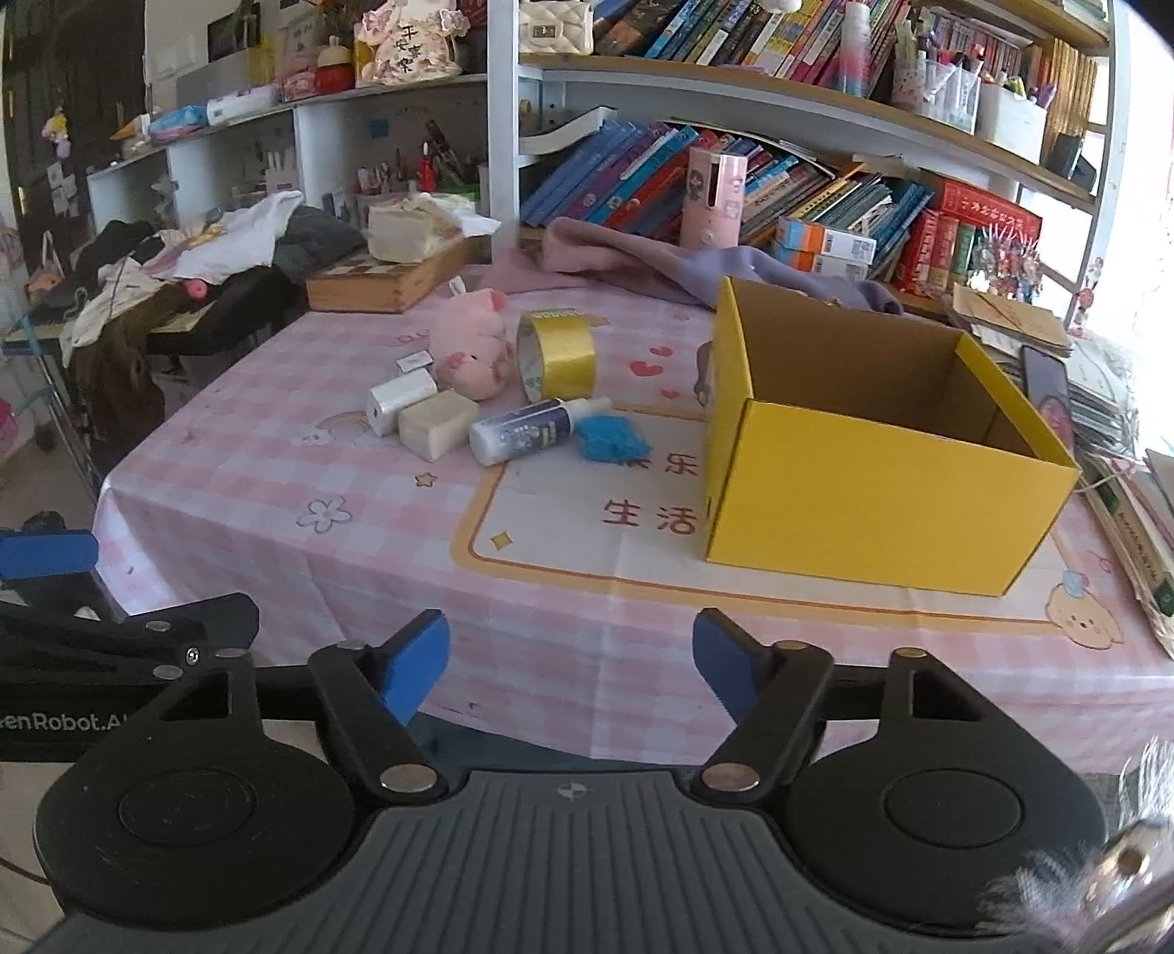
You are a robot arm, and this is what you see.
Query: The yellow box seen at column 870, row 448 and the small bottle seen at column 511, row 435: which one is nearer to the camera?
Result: The yellow box.
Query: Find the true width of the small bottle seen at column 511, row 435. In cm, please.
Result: Roughly 3.3 cm.
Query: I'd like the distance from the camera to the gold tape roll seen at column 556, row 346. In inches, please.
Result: Roughly 16.3 in.
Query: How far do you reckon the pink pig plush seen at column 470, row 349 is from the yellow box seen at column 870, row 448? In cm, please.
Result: Roughly 32.5 cm.
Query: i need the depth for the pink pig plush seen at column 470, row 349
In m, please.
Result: Roughly 0.452 m.
